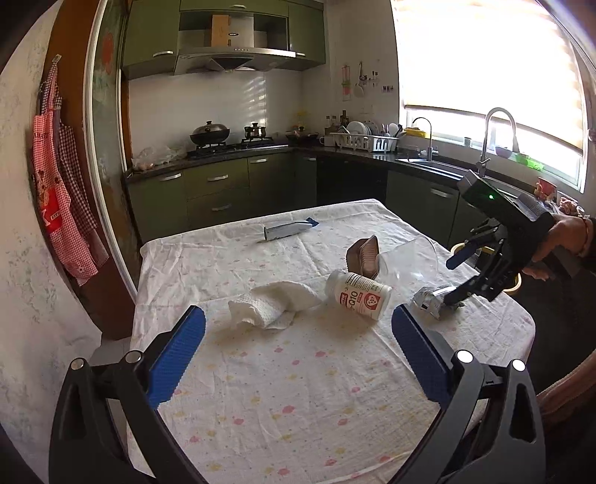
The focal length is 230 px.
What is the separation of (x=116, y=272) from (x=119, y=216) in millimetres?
330

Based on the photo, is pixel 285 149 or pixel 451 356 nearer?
pixel 451 356

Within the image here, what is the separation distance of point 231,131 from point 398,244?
73.86 inches

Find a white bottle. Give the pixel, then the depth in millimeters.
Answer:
(359, 294), 269 millimeters

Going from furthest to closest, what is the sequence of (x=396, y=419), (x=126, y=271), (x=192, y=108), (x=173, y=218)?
(x=192, y=108) → (x=173, y=218) → (x=126, y=271) → (x=396, y=419)

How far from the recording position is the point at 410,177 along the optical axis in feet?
3.091

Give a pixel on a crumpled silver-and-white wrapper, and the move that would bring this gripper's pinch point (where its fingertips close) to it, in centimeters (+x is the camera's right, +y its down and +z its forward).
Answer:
[432, 300], offset (18.7, 4.0, 13.6)

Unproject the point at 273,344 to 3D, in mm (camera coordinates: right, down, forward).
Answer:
(-26, 116, 250)

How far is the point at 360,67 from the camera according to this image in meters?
1.426

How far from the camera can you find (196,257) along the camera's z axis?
42.0 cm

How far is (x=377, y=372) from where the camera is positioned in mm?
208

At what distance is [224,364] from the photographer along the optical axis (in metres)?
0.223

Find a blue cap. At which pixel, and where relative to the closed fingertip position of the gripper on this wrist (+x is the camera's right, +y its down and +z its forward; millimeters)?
(312, 221), offset (39, -89, 389)

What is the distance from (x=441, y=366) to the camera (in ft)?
0.203

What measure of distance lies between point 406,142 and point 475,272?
1.373 meters

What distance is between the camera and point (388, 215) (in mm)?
574

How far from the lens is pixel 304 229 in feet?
1.653

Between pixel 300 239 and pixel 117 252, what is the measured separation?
841 mm

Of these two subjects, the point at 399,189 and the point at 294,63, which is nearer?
the point at 399,189

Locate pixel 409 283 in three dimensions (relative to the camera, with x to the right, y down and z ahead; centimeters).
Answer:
(18.6, 6.1, 33.8)
